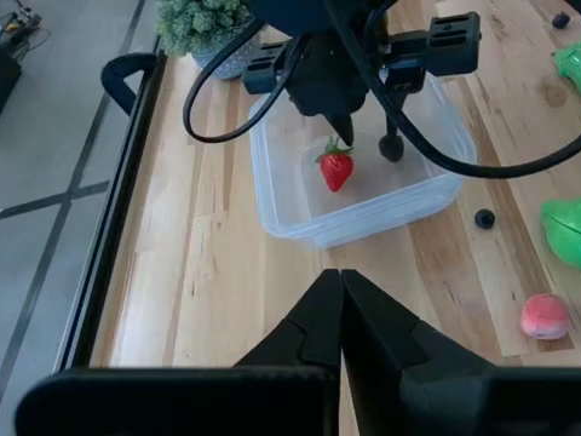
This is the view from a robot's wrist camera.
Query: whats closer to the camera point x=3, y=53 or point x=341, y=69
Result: Point x=341, y=69
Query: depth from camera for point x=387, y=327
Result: Approx. 7.0 centimetres
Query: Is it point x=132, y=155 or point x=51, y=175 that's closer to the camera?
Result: Point x=132, y=155
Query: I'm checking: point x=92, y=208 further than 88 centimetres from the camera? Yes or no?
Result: Yes
